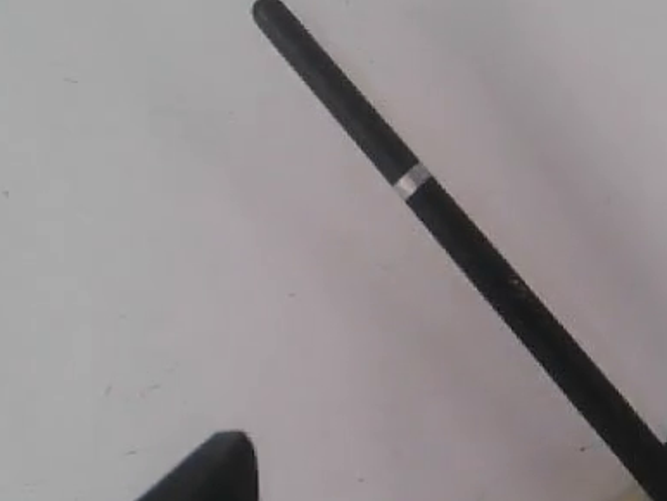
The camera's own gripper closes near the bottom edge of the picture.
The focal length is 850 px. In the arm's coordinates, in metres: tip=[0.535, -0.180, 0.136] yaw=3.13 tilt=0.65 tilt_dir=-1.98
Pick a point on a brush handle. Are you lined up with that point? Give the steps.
Brush handle: at (482, 265)
Going straight down, the gripper lands at: (331, 480)
Gap right in the image: about 0.030 m
Gap up in the image: about 0.052 m
Image right, in the arm's axes = (cos(yaw), sin(yaw)) = (cos(3.13), sin(3.13)) = (-1.000, 0.012)
Image up, in the arm's axes = (-sin(yaw), cos(yaw)) = (-0.012, -1.000)
Move = gap right * image right + gap up * image up = 0.030 * (-1.000, 0.012) + 0.052 * (-0.012, -1.000) = (-0.031, -0.052) m
New position = tip + move = (0.535, -0.180) + (-0.031, -0.052) = (0.504, -0.232) m
Distance to move = sqrt((-0.031)^2 + (-0.052)^2) = 0.061 m
Lined up (within 0.02 m)? 0.061 >= 0.02, so no
